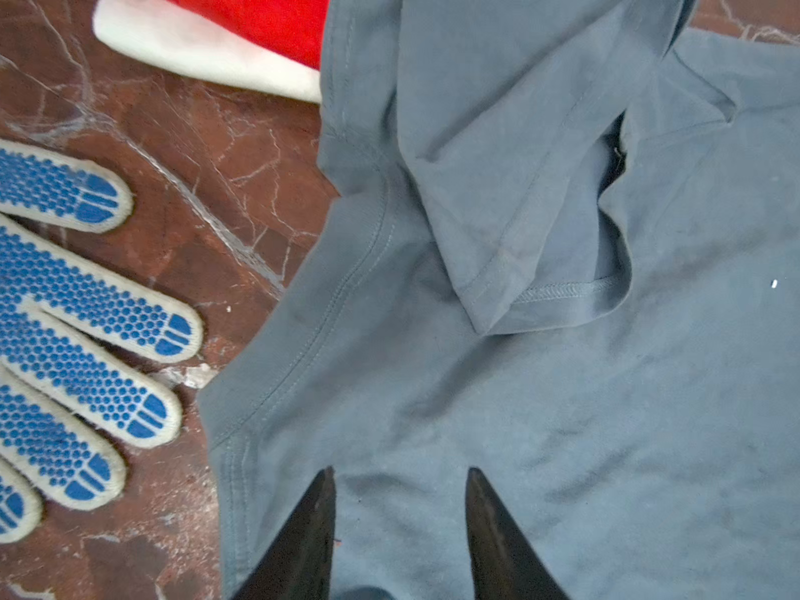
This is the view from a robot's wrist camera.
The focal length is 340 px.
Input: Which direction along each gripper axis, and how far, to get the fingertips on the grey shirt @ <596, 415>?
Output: 0.114 m right; 0.054 m down; 0.080 m forward
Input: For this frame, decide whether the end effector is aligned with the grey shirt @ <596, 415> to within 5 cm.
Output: nope
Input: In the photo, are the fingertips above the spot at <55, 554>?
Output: yep
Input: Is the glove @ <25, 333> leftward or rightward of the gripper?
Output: left
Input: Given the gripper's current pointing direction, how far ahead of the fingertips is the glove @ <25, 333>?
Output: 0.074 m
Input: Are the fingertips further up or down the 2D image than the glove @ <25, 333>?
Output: down
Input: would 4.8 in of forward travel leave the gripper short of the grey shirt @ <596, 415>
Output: nope
